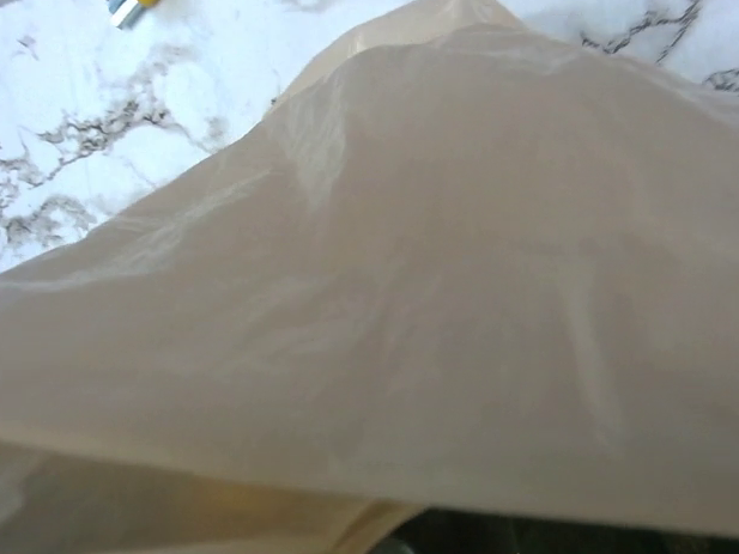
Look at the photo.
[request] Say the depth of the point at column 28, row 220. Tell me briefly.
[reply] 289 millimeters.
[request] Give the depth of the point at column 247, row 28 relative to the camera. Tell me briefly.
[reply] 199 millimeters or so.
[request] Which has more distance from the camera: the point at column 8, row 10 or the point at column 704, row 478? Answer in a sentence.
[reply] I'd go with the point at column 8, row 10.
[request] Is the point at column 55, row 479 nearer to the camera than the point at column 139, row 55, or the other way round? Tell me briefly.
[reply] The point at column 55, row 479, it seems.
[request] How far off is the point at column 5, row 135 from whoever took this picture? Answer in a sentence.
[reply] It's about 283 millimeters away.
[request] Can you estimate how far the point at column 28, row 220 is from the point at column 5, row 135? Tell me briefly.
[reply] Close to 53 millimeters.
